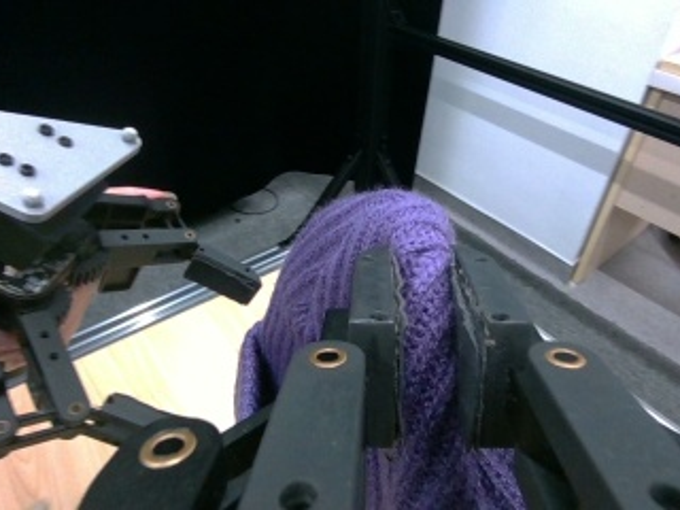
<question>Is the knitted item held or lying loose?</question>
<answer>It is held between the gripper's fingers.</answer>
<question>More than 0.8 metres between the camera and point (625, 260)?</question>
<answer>yes</answer>
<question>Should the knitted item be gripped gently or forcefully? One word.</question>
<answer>Gently</answer>
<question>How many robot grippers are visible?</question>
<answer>Two grippers.</answer>
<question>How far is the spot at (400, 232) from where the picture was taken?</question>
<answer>0.12 metres</answer>
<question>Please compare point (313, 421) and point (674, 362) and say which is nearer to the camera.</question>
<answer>point (313, 421)</answer>
